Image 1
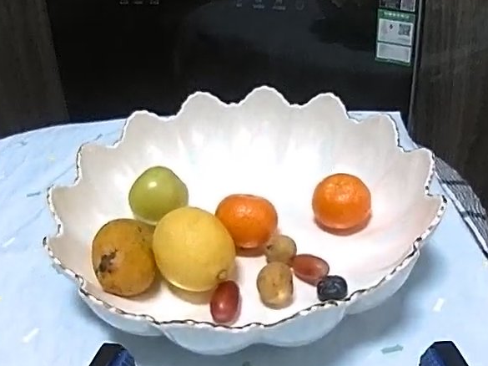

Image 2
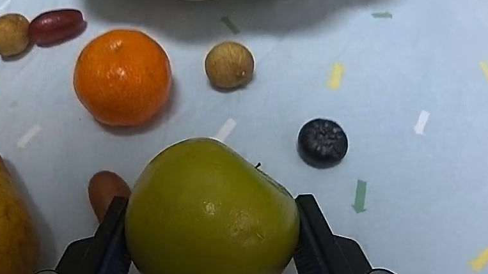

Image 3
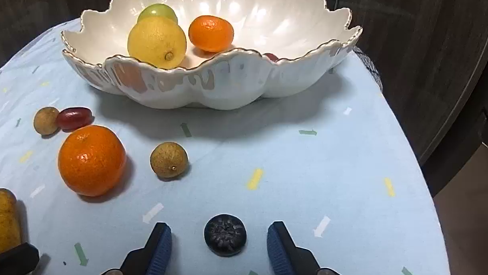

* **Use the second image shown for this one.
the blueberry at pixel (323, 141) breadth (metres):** 0.022
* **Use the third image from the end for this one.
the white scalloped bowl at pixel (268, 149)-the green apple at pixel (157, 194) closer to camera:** green apple
